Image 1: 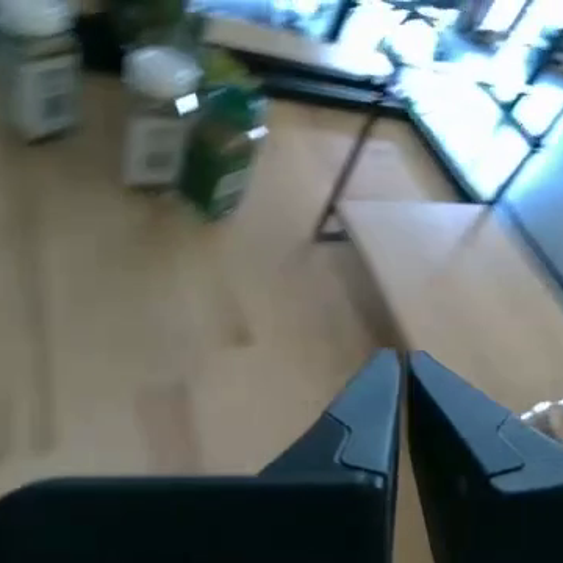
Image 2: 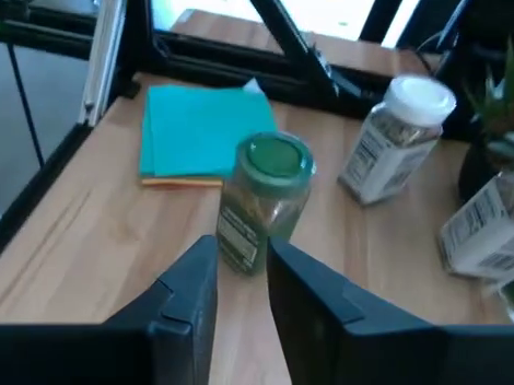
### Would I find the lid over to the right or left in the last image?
Right.

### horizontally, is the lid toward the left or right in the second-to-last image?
Left.

